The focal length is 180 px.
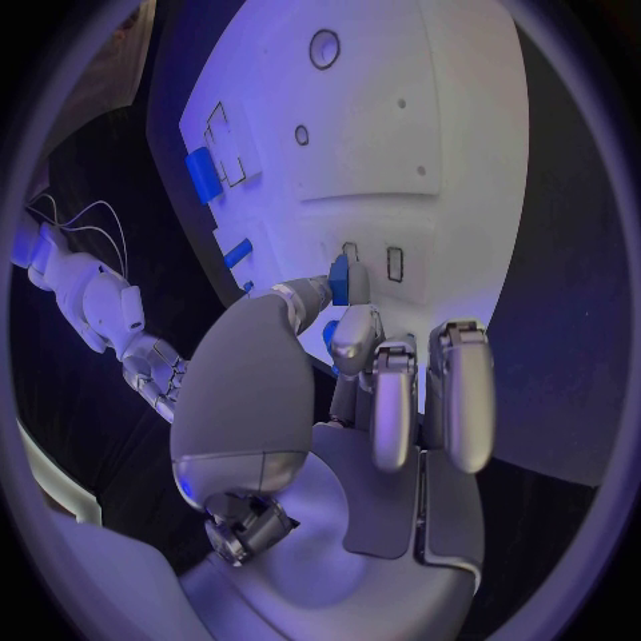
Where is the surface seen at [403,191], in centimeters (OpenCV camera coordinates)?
(4.7, -6.1, 9.1)

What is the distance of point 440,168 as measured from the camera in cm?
7.3

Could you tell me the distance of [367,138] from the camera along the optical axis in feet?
0.27

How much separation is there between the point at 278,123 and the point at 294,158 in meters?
0.03

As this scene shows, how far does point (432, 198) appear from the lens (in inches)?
3.47

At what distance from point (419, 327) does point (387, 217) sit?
0.283ft

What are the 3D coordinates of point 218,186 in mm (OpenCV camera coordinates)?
(-127, -131, 177)

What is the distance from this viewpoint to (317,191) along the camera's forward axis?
124 millimetres

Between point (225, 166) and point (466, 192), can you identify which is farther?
point (225, 166)

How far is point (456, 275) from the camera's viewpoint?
10.6 centimetres

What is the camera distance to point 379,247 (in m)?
0.13

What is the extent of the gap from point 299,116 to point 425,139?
0.08m

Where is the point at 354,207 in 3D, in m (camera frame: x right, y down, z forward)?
(0.023, -0.066, 0.122)

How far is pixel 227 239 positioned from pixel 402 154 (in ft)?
0.84

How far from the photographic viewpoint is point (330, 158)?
4.06 inches

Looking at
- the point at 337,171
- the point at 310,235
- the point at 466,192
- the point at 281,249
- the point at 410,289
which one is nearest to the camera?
the point at 466,192

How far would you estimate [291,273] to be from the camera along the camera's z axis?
216 mm

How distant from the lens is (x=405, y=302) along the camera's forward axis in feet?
0.49

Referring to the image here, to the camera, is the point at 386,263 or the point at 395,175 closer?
the point at 395,175

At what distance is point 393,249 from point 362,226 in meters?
0.03

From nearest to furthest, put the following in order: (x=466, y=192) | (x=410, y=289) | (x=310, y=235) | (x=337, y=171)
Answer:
(x=466, y=192), (x=337, y=171), (x=410, y=289), (x=310, y=235)

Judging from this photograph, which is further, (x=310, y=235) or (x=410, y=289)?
(x=310, y=235)

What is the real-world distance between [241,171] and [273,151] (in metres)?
0.03
